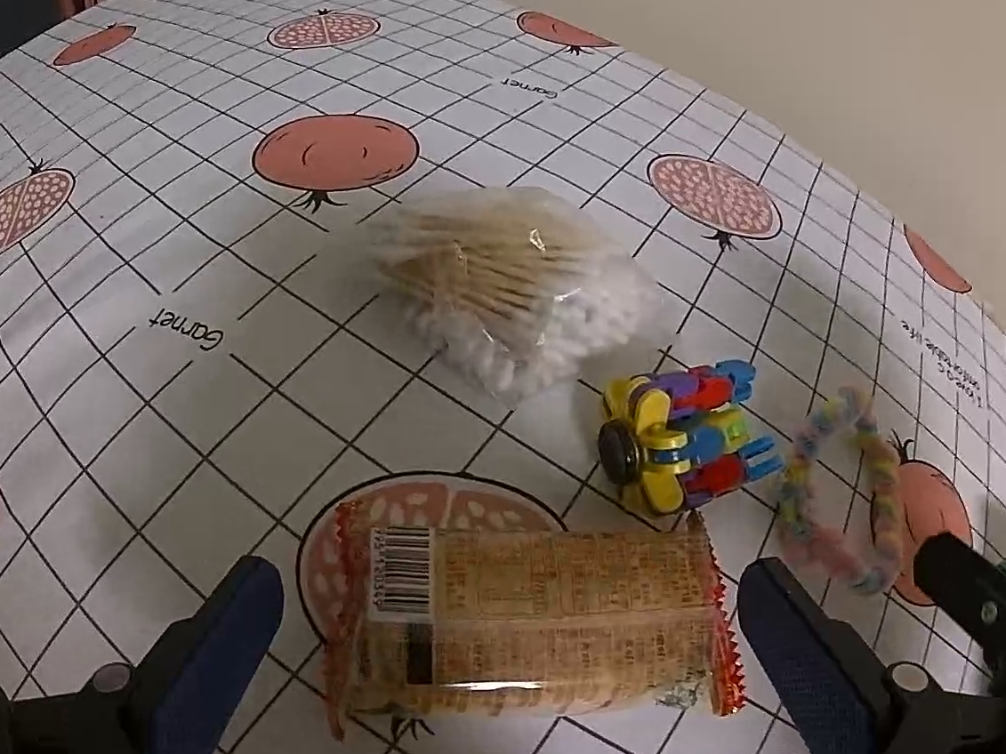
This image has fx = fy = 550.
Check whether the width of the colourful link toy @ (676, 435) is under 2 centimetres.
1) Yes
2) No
2
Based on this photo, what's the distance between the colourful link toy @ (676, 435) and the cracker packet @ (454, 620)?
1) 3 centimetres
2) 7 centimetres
2
